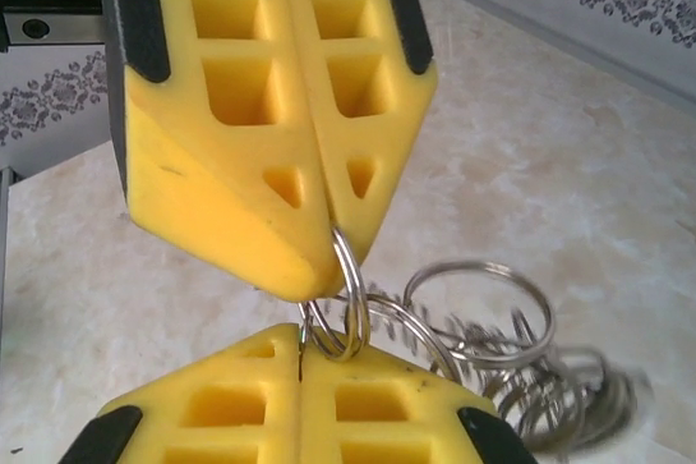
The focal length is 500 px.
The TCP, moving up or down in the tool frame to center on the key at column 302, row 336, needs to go 0.9 centimetres up.
